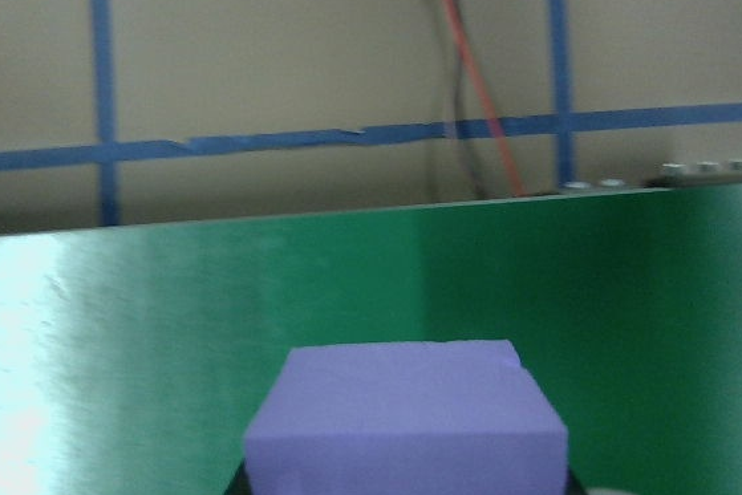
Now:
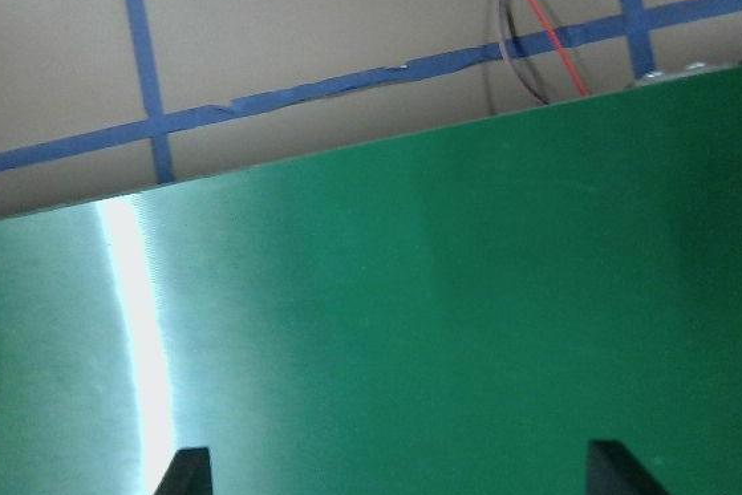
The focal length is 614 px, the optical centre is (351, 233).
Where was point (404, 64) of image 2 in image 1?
[359, 129]
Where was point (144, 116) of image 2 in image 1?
[94, 141]
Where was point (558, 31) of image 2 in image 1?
[499, 120]
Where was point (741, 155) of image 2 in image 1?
[645, 263]
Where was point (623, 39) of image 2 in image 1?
[552, 136]
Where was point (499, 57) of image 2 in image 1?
[444, 136]
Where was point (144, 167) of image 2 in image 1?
[87, 192]
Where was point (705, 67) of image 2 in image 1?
[616, 171]
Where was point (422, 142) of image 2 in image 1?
[381, 218]
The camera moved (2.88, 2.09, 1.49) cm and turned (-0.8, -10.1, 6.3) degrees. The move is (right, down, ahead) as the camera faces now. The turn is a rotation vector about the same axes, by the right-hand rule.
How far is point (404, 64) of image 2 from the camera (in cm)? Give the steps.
Same point in image 1: (359, 129)
Lens distortion: small
Without the rotation = (359, 129) rotated by (0.8, 10.1, -6.3) degrees = (456, 112)
Parallax in x = 456 - 404 = 52 px
Pixels from centre = 456 - 351 = 105 px
Depth = (focal length * move right - pixels from centre * move ahead) / parallax = (614 * 2.88 - 105 * 1.49) / 52 = (1768.32 - 156.45) / 52 = 1611.87 / 52 = 31.0 cm
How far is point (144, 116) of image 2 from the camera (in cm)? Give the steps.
Same point in image 1: (94, 141)
Lens distortion: small
Without the rotation = (94, 141) rotated by (0.8, 10.1, -6.3) degrees = (205, 159)
Parallax in x = 205 - 144 = 61 px
Pixels from centre = 205 - 351 = -146 px
Depth = (focal length * move right - pixels from centre * move ahead) / parallax = (614 * 2.88 - (-146) * 1.49) / 61 = (1768.32 - (-217.54)) / 61 = 1985.86 / 61 = 32.6 cm
